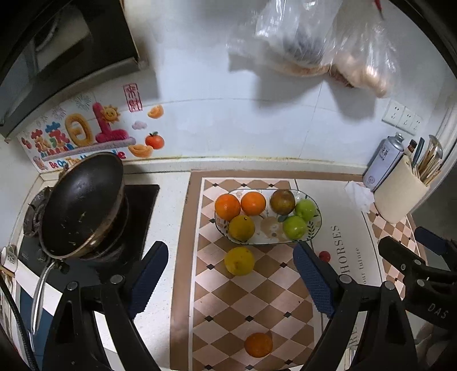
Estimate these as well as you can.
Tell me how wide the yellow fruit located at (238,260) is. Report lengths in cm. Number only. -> 6
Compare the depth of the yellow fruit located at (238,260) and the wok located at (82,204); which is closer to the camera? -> yellow fruit
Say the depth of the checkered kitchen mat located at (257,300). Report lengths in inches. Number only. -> 12
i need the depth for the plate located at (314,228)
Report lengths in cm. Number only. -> 40
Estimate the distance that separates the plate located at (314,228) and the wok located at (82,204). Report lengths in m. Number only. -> 0.64
